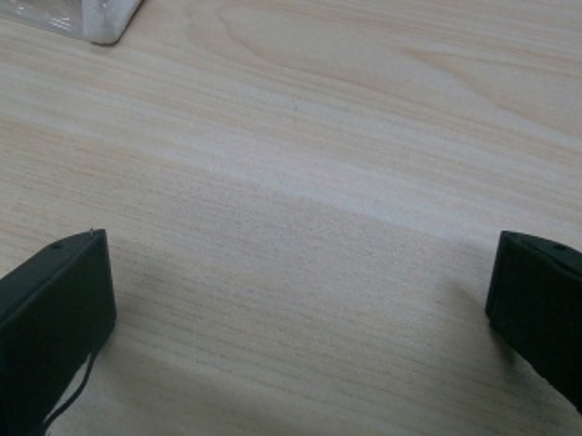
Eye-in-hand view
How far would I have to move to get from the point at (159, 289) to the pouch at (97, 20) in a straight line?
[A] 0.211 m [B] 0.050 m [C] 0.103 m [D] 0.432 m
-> [C]
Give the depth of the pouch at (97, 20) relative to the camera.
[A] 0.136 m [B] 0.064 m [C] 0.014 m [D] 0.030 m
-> [A]
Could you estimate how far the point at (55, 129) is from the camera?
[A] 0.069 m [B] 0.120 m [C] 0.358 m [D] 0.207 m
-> [B]
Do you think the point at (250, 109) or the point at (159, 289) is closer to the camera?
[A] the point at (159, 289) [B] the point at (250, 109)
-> [A]
